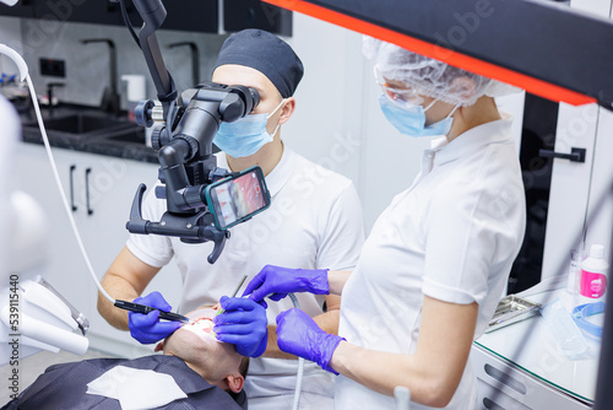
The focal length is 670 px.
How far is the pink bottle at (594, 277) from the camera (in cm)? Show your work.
Edges: (594, 244), (591, 302)
True span ≈ 14.5 cm
Span in the image = √((594 - 591)² + (302 - 244)²) = 58 px
Depth = focal length · true span / span in the image = 670 · 14.5 / 58 = 167.5 cm
